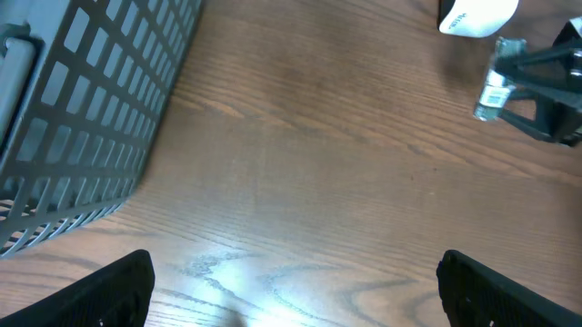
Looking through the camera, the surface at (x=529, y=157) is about 452 mm away.
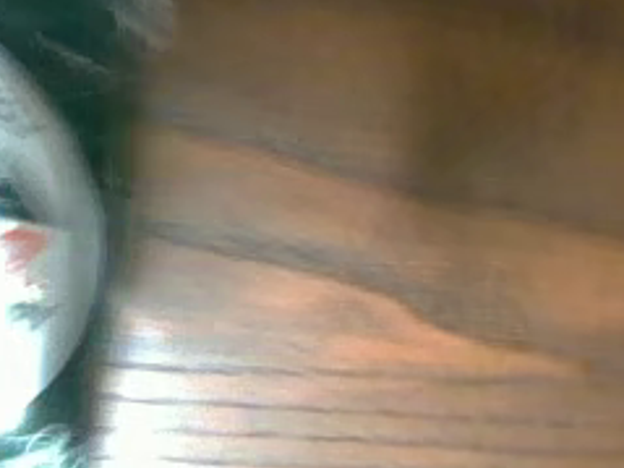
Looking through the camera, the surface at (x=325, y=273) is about 124 mm away.
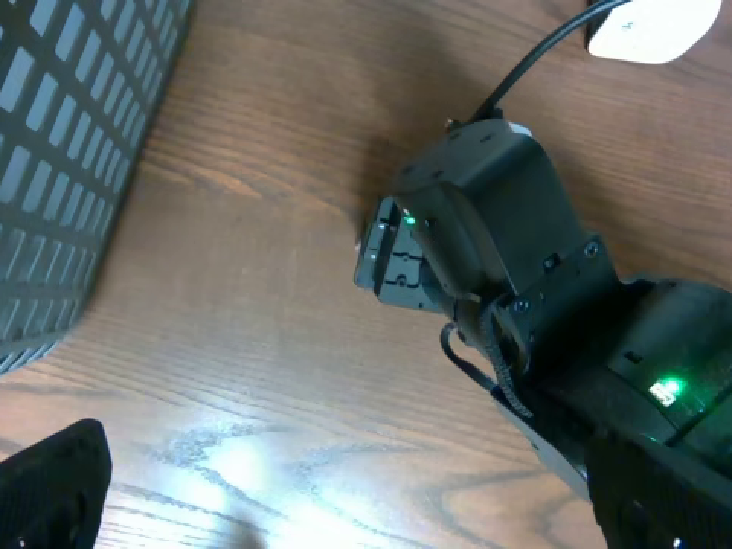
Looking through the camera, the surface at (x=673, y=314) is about 189 mm away.
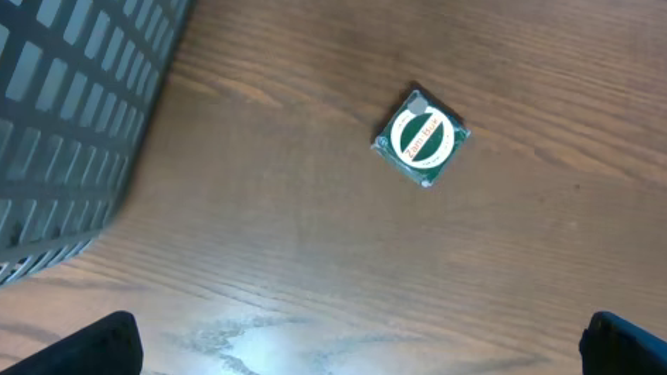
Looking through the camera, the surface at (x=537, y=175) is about 427 mm away.
